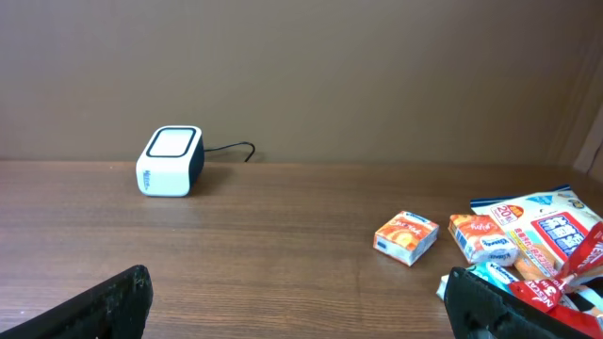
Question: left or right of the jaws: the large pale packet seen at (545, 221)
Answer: Right

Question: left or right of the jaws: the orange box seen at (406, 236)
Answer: Right

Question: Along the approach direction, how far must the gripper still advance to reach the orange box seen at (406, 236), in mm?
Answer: 229 millimetres

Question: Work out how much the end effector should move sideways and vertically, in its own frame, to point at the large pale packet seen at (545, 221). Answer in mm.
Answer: Right 305 millimetres / down 144 millimetres

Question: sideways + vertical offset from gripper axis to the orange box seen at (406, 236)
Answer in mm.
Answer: Right 128 millimetres / down 156 millimetres

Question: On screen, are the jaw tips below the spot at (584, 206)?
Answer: Yes

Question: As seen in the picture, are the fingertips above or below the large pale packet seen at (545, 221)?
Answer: Below

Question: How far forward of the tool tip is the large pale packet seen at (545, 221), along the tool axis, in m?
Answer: 0.245 metres

